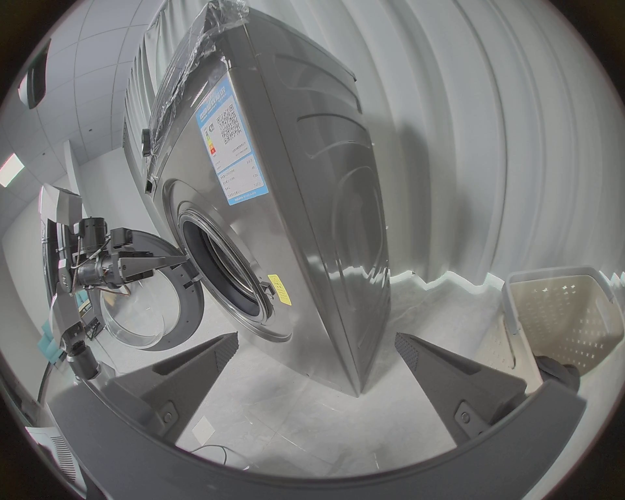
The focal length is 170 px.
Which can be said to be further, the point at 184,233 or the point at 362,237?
the point at 184,233

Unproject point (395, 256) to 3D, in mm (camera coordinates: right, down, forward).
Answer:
(373, 29, 711)

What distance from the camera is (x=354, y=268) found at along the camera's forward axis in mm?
271

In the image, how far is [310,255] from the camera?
176 mm

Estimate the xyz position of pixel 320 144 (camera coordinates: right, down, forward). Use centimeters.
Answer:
(0.9, -12.6, 18.1)

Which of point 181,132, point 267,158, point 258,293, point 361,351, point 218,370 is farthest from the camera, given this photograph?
point 361,351

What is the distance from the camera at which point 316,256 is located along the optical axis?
0.601ft

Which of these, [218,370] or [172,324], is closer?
[218,370]

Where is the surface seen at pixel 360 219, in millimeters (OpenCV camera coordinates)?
(83, -54, 289)

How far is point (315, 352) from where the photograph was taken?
0.981 ft

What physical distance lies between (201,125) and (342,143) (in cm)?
19.4

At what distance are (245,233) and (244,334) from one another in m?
0.619

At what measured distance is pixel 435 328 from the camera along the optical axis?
51.9cm

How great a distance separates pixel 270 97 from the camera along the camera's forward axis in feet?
0.380

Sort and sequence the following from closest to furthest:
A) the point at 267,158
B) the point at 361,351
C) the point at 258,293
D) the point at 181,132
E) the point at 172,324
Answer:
the point at 267,158 < the point at 181,132 < the point at 258,293 < the point at 361,351 < the point at 172,324

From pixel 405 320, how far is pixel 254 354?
66.6cm

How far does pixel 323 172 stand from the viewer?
7.40 inches

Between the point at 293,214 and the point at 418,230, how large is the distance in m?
0.646

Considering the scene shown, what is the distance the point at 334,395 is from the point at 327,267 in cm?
51.3

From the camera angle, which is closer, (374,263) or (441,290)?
(374,263)

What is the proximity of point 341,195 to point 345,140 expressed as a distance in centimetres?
10.3

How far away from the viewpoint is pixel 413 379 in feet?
1.317

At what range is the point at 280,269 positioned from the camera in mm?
194
